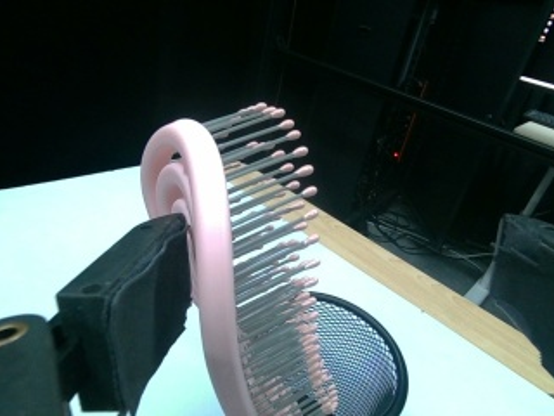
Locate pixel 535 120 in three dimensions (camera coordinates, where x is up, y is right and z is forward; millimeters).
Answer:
(296, 874, 1196)

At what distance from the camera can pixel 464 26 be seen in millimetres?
1572

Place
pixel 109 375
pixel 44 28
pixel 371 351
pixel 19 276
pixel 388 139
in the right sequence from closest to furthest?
pixel 109 375 < pixel 371 351 < pixel 19 276 < pixel 44 28 < pixel 388 139

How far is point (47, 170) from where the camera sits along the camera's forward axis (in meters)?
1.159

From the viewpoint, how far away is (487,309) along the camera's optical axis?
1.532 meters

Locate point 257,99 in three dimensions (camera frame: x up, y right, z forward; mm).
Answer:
(400, -70, 1401)

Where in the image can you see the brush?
(201, 260)

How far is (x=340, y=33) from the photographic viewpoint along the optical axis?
1407 millimetres

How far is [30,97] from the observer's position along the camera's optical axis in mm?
1026

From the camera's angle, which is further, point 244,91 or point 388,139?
point 388,139

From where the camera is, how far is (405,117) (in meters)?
1.908

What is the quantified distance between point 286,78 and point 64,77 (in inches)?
28.56

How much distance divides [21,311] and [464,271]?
5.915 feet

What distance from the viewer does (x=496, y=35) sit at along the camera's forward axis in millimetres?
1368

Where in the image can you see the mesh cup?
[357, 356]

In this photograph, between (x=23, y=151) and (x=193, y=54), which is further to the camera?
(x=193, y=54)

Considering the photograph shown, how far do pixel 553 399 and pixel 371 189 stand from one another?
162.5 centimetres

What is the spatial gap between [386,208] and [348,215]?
1.329ft

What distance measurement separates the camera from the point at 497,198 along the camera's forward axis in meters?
1.621
